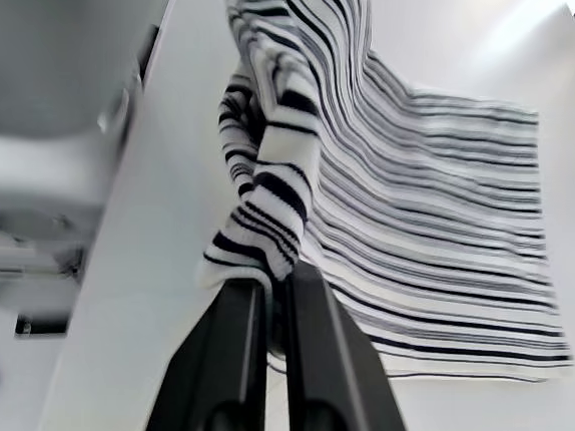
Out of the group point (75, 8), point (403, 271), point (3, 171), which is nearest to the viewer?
point (75, 8)

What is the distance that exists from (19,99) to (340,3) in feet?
0.429

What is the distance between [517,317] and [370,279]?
0.116m

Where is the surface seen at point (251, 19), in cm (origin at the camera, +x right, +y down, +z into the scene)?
(-1.1, -6.1, 9.8)

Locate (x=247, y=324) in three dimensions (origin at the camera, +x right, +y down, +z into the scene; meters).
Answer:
(-0.009, 0.023, 0.064)

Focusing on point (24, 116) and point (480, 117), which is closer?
point (24, 116)

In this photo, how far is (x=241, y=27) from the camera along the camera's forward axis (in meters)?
0.100

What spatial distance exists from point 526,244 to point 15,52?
319 millimetres

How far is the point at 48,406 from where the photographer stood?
0.114 metres

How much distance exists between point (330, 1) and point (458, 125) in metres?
0.178

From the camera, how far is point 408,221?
8.18 inches

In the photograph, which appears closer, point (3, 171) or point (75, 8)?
point (75, 8)

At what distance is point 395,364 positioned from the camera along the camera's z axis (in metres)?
0.166

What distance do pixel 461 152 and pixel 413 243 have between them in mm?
101

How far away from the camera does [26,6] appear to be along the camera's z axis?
8.8cm

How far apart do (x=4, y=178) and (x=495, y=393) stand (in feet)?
0.961

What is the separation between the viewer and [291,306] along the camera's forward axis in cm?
6.8

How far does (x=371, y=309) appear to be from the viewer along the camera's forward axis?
17.4 centimetres

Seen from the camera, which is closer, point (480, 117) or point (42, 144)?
point (42, 144)

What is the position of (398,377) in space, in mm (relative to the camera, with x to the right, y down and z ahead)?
(62, 90, 165)

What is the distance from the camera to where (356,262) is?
18.0 centimetres

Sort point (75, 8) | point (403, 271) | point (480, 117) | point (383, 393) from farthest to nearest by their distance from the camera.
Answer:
1. point (480, 117)
2. point (403, 271)
3. point (75, 8)
4. point (383, 393)

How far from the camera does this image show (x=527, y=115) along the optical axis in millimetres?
300
